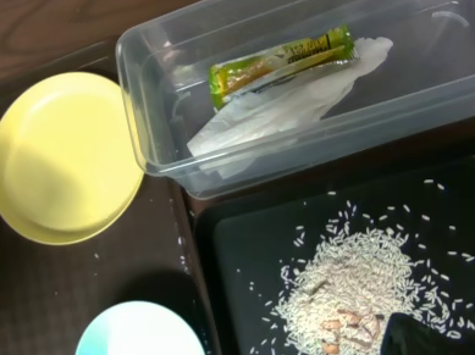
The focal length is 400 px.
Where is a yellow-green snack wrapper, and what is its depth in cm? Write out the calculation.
Location: (241, 75)
Endpoints: (211, 89), (350, 38)
Span in pixels = sqrt((350 - 211)^2 + (89 - 38)^2) = 148 px
Actual span ≈ 13.2 cm
Depth = focal length * actual span / span in pixels = 400 * 13.2 / 148 = 35.7 cm
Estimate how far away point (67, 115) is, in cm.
44.2
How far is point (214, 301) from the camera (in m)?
0.364
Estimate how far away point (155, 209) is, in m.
0.398
